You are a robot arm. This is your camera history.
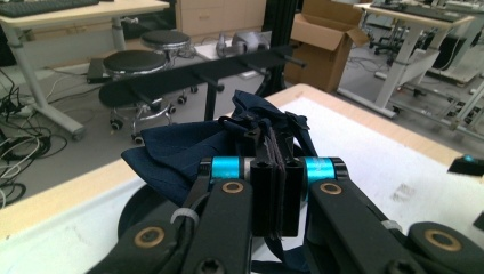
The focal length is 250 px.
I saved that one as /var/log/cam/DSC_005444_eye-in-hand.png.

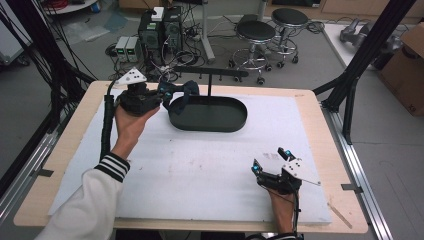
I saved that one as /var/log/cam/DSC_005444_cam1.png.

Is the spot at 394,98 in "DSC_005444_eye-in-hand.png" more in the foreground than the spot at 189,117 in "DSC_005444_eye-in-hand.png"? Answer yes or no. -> no
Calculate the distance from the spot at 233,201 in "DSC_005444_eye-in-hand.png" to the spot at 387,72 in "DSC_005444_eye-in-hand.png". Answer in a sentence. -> The straight-line distance between the spot at 233,201 in "DSC_005444_eye-in-hand.png" and the spot at 387,72 in "DSC_005444_eye-in-hand.png" is 3.26 metres.
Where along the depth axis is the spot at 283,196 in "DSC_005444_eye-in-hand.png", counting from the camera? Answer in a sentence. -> Relative to the camera, the spot at 283,196 in "DSC_005444_eye-in-hand.png" sits at a depth of 0.08 metres.
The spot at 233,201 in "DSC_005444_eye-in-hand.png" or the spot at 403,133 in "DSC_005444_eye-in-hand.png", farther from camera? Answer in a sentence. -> Of the spot at 233,201 in "DSC_005444_eye-in-hand.png" and the spot at 403,133 in "DSC_005444_eye-in-hand.png", the camera is farther from the spot at 403,133 in "DSC_005444_eye-in-hand.png".
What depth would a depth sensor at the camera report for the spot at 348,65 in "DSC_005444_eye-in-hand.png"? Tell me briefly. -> The spot at 348,65 in "DSC_005444_eye-in-hand.png" sits 2.87 metres from the camera.
